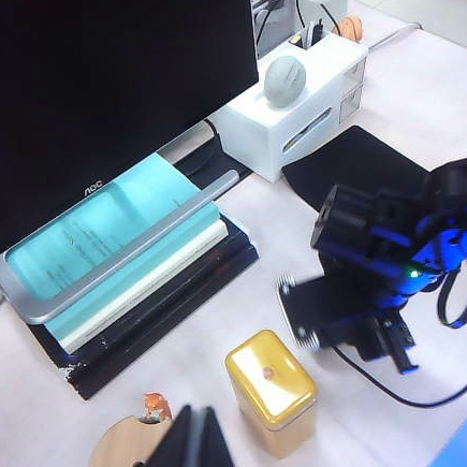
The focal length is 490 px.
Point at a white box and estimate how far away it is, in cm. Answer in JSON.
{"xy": [265, 136], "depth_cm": 70.3}
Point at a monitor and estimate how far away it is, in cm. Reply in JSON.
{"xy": [46, 73], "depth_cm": 44.3}
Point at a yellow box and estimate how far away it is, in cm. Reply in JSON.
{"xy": [275, 390], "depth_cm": 45.4}
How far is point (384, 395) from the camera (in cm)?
57.1
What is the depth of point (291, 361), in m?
0.469
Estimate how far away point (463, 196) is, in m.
0.346
